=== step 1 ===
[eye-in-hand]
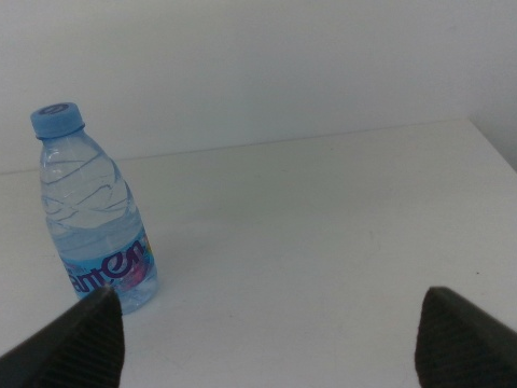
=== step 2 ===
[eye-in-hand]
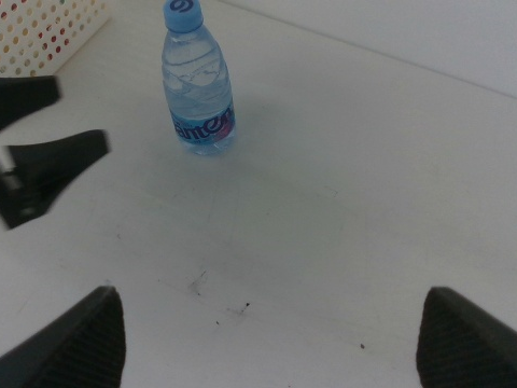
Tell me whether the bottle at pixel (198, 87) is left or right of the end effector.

I'm going with left.

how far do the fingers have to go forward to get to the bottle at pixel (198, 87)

Something like 36.0cm.

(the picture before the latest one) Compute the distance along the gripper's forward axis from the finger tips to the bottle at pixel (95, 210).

It's 21.4cm.

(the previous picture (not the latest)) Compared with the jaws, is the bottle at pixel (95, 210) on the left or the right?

Hmm, left.

